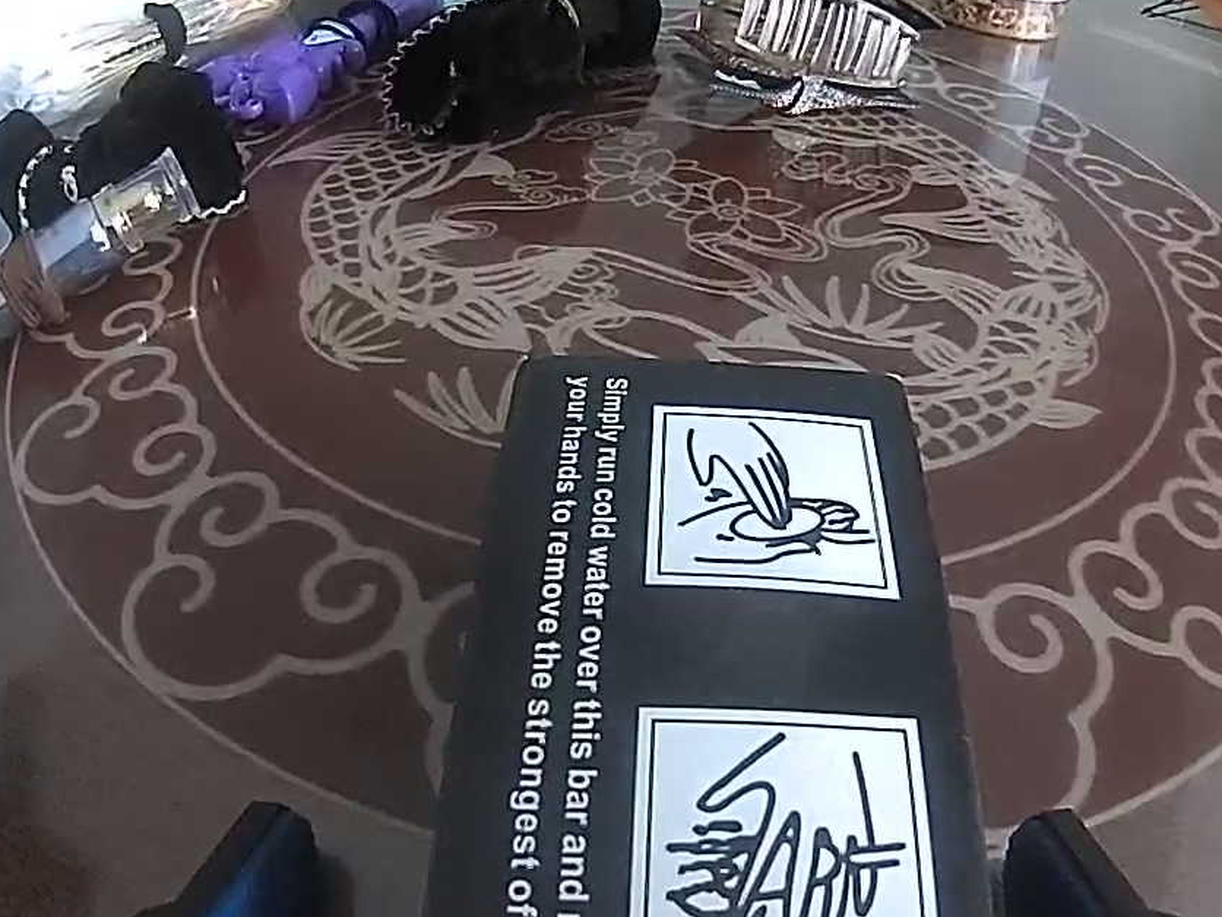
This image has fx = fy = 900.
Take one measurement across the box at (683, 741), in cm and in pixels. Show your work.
Physical size ≈ 5.5 cm
Endpoints: (449, 740), (965, 743)
Size in pixels = √((965 − 449)² + (743 − 740)²) = 516 px
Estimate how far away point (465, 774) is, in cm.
8.9
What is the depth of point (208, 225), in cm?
21.5
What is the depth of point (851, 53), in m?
0.239
